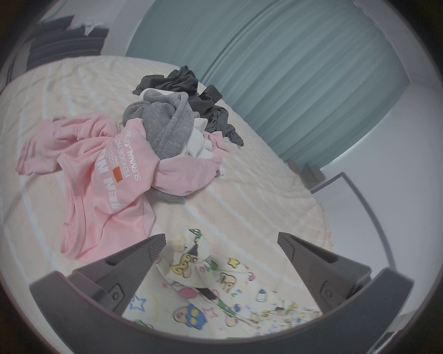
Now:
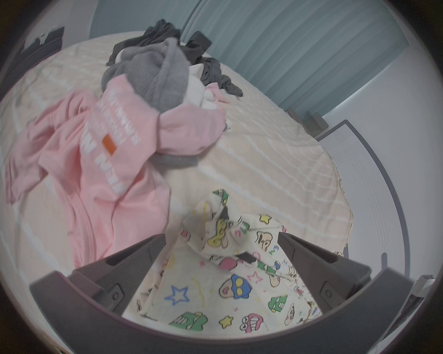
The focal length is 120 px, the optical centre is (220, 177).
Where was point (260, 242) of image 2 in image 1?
[223, 282]
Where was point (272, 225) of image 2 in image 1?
[239, 270]
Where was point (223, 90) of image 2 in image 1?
[227, 138]
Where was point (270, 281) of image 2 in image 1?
[225, 320]
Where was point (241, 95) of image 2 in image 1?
[242, 144]
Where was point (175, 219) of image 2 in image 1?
hidden
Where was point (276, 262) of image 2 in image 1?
[237, 305]
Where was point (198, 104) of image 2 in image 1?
[195, 154]
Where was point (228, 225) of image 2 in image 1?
[192, 259]
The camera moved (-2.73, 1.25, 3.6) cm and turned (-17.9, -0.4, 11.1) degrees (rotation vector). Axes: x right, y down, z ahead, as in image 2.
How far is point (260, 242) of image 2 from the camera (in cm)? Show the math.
Match in image 1: (223, 282)
Lens distortion: too large to triangulate
Depth ≈ 15.9 cm
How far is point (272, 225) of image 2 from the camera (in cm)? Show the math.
Match in image 1: (239, 270)
Lens distortion: too large to triangulate
Depth ≈ 17.8 cm
